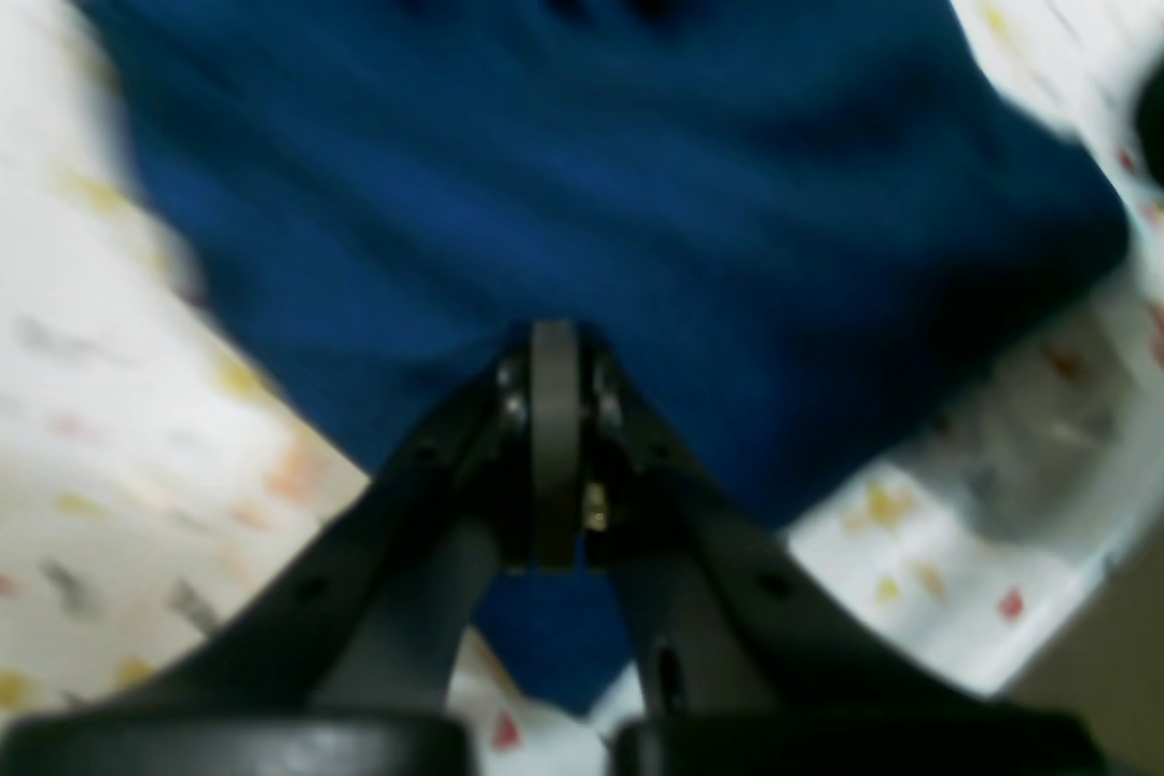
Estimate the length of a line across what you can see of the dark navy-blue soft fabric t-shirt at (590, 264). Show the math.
Real size ≈ 27.5 cm
Opposite edges: (201, 264), (1114, 264)
Size in pixels = 1114 - 201 = 913 px
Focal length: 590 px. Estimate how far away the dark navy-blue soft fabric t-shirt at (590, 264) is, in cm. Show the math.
Distance = focal length * real size / size in pixels = 590 * 27.5 / 913 = 17.8 cm
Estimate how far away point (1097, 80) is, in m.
0.19
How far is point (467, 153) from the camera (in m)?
0.17
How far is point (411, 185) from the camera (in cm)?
16.4
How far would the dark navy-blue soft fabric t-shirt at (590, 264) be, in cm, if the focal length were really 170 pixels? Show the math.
Distance = focal length * real size / size in pixels = 170 * 27.5 / 913 = 5.1 cm
